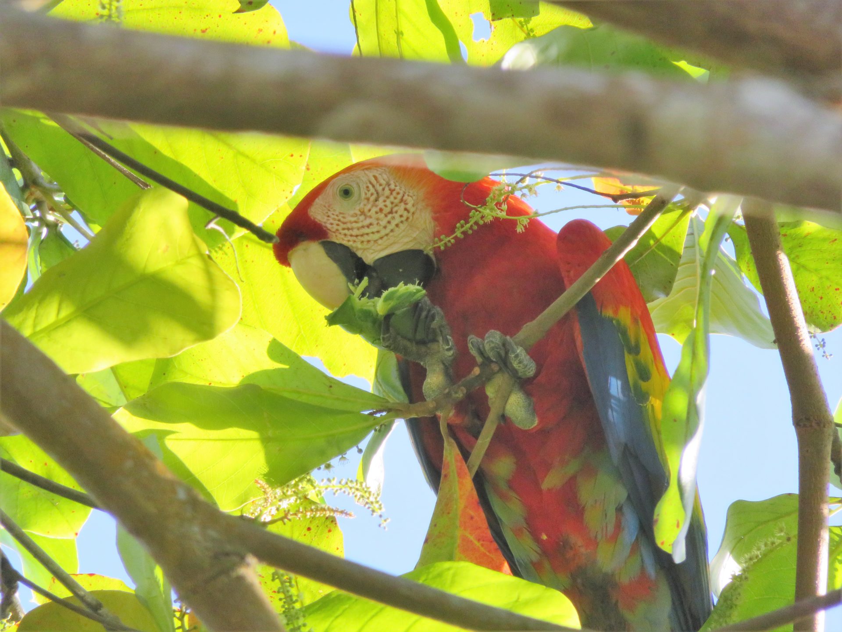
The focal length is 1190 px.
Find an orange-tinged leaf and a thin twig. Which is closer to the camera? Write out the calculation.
Orange-tinged leaf: at (460, 520), depth ≈ 86.8 cm
Thin twig: at (162, 179), depth ≈ 73.2 cm
Comparison: 73.2 < 86.8
Closer: thin twig
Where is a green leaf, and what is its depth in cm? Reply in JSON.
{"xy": [690, 390], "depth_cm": 74.9}
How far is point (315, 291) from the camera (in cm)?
107.2
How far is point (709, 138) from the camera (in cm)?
45.7
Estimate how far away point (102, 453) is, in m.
0.57
